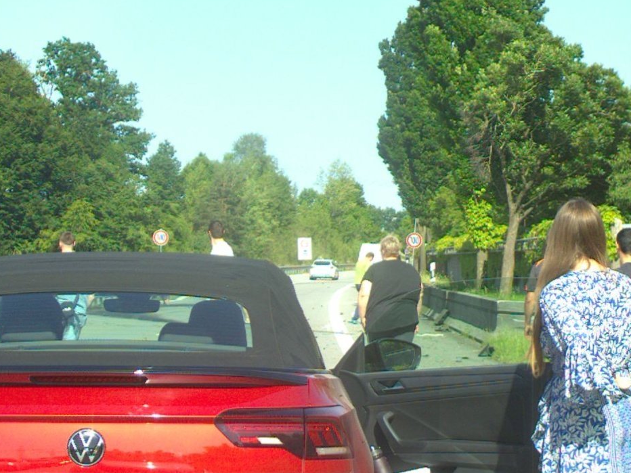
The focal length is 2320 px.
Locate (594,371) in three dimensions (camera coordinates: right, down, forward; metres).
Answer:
(0.93, 0.45, 7.79)

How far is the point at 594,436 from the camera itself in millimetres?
8038

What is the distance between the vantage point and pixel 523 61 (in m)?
53.3

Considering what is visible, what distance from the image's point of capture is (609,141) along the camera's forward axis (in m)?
53.6

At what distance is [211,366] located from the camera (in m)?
7.20

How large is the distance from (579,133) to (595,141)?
1.04 meters

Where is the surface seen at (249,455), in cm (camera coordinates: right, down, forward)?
(-20, 65, 688)

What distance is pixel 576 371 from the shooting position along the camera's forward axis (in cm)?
809

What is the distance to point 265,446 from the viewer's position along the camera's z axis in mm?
6886

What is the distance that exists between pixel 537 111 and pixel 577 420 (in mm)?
46413

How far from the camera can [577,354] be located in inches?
313

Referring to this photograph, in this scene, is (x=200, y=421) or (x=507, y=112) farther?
(x=507, y=112)

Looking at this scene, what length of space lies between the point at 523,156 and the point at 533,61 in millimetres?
2563

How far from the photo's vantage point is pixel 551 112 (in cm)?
5517

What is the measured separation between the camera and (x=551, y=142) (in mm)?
54854

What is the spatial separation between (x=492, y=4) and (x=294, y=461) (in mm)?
57624

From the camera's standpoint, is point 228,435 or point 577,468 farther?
point 577,468

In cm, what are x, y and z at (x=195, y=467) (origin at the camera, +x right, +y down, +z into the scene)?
(-35, 67, 680)

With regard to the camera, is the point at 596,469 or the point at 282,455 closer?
the point at 282,455

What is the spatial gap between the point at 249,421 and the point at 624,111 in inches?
1850

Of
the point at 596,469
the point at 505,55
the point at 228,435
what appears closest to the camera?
the point at 228,435

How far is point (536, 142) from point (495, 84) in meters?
9.84

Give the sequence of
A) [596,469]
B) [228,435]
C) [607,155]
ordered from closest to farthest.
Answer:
[228,435] < [596,469] < [607,155]
